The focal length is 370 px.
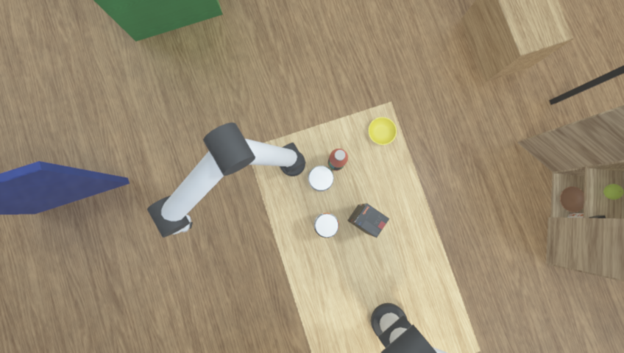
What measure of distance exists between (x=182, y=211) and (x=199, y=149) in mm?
1481

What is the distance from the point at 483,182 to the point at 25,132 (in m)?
2.721

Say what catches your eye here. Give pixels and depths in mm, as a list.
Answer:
- jar (326,225): 1086 mm
- bowl (382,131): 1253 mm
- can (321,178): 1206 mm
- box (368,219): 1029 mm

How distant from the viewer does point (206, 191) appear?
2.385ft

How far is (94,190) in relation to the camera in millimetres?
2038

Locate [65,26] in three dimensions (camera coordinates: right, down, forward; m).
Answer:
(-1.507, -0.918, 2.254)

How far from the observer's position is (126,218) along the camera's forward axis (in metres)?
2.143

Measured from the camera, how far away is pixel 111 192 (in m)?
2.157

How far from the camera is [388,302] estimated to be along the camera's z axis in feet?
3.946

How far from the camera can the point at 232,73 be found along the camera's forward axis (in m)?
2.228

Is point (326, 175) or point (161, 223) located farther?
point (326, 175)

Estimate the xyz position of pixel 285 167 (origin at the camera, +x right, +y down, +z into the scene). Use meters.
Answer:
(-0.080, -0.027, 1.094)

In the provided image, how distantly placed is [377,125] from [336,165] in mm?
242

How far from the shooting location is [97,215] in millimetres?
2144

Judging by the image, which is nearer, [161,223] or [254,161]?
[254,161]

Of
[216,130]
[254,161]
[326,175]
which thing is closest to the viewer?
[216,130]

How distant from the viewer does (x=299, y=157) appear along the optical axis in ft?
3.580

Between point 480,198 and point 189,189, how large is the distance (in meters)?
1.893
